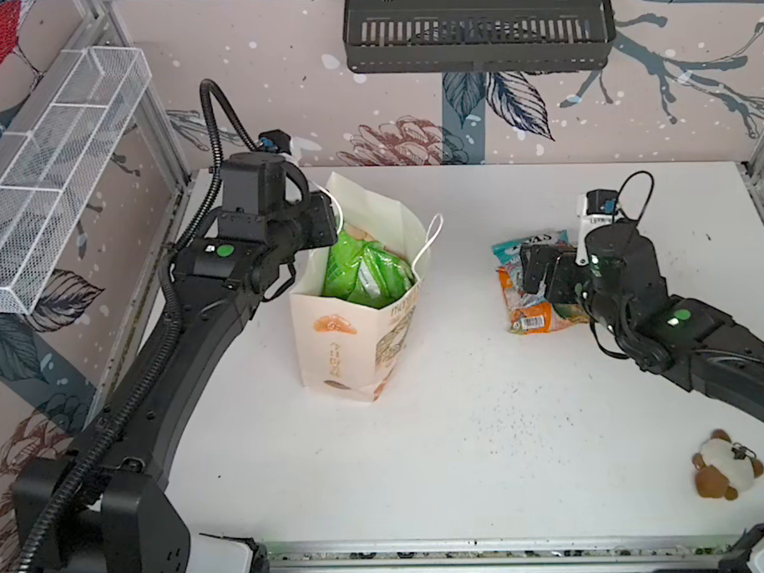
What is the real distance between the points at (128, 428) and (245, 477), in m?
0.470
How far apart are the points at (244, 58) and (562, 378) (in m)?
0.770
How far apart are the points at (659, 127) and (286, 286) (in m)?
0.848
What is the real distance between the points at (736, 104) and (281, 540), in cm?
107.2
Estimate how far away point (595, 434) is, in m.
0.887
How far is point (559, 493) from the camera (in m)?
0.849
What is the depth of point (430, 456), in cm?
87.1
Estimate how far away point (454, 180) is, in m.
1.249
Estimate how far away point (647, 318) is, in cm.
62.0
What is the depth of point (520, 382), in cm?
94.0
